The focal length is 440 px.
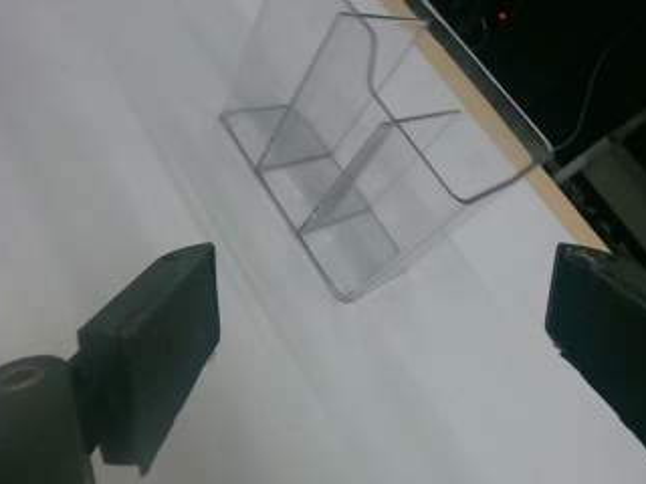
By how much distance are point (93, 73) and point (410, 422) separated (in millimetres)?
229

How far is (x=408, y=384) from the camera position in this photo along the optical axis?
0.21 metres

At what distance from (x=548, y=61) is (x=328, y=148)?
148.5 centimetres

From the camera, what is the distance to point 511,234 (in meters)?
0.32

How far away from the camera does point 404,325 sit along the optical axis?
0.23 meters

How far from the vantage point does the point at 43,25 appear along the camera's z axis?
226mm

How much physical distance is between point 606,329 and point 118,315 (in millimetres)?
78

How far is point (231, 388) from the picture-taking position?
0.563ft

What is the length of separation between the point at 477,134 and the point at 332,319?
115mm

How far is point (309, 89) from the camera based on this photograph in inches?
7.49

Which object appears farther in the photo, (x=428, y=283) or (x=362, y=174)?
(x=428, y=283)

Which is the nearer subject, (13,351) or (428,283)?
(13,351)

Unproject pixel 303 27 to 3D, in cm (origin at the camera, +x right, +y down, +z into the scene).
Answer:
(-0.8, -9.0, 18.3)

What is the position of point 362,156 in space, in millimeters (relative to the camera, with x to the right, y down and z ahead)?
(16, -34, 172)

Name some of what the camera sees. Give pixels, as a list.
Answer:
- clear plastic divided organizer (360, 172)

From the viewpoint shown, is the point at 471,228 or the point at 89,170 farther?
the point at 471,228

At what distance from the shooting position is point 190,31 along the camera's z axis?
276 mm

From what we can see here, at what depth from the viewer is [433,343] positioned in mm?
230
